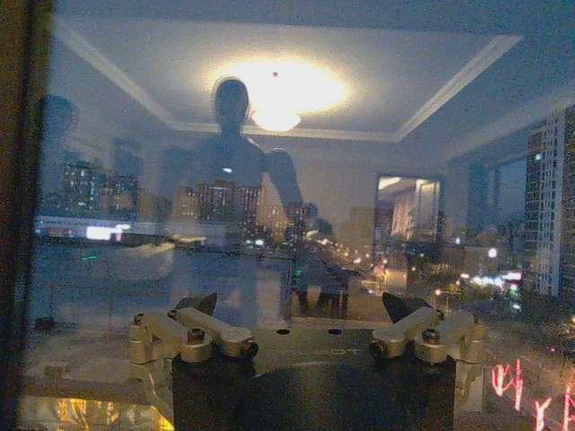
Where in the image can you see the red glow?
(518, 394)

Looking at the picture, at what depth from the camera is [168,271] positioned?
0.320m

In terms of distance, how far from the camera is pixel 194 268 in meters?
0.322

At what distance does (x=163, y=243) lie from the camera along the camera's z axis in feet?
1.063

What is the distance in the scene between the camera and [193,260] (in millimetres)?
324
